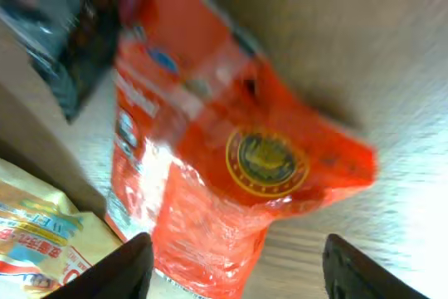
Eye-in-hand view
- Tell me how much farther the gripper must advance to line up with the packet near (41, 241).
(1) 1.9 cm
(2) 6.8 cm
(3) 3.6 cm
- (2) 6.8 cm
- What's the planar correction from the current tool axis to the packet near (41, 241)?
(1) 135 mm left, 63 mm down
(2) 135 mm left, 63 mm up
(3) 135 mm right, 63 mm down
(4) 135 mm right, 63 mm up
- (1) 135 mm left, 63 mm down
